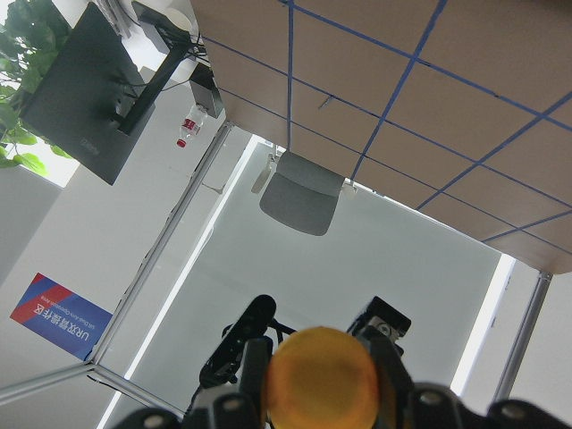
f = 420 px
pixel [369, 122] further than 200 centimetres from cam No
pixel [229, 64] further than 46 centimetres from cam Yes
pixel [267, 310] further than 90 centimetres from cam No
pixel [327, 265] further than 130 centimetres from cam Yes
